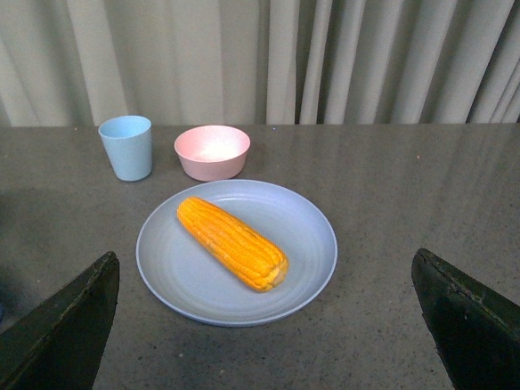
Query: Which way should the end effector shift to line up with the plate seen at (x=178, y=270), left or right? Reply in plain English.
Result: Compared with the jaws, the plate seen at (x=178, y=270) is off to the left.
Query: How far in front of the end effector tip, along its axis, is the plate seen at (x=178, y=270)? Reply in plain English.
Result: Moving straight along its axis, the tool tip reaches the level of the plate seen at (x=178, y=270) after 8.2 inches.
